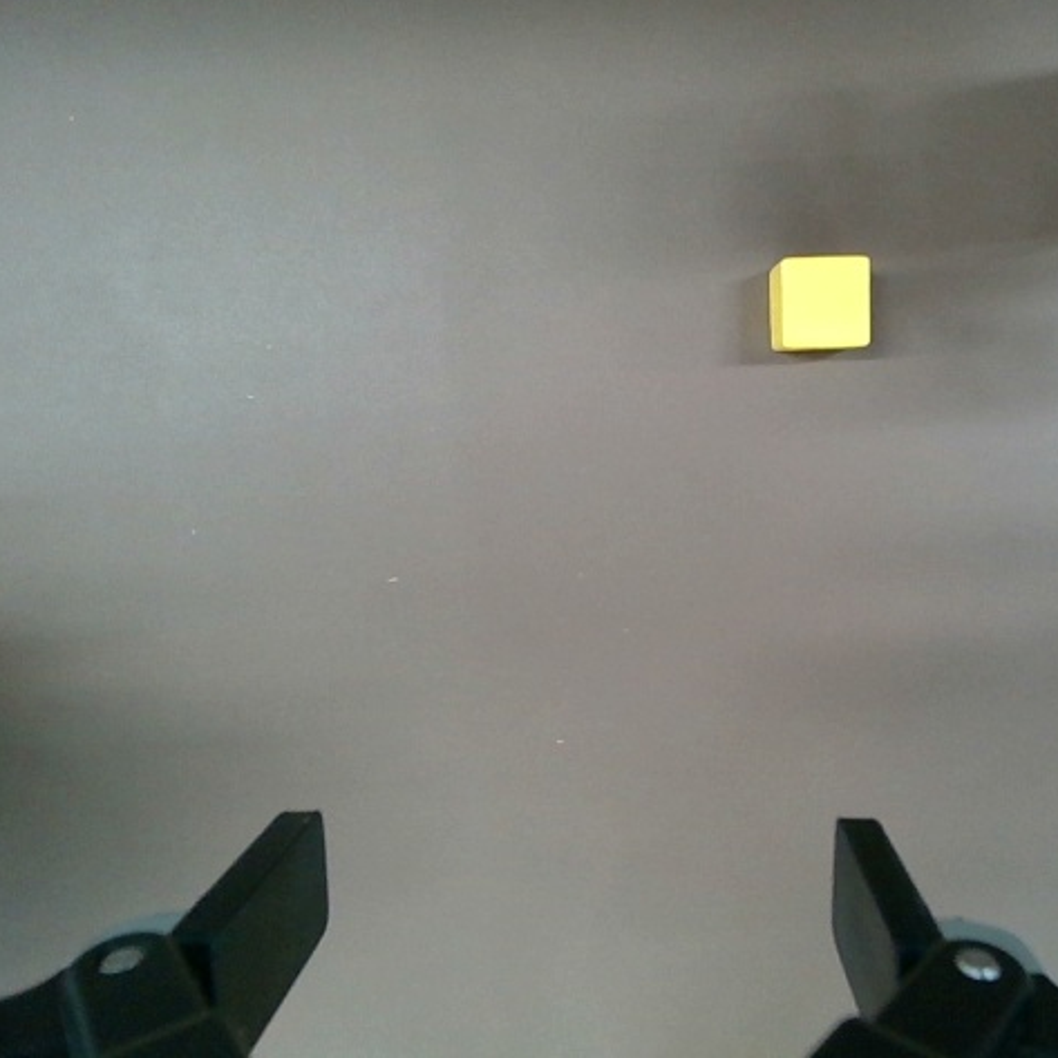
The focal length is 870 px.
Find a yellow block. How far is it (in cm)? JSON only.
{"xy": [815, 291], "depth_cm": 47.6}
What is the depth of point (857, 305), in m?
0.478
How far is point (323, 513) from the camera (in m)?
0.552
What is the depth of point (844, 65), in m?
0.508
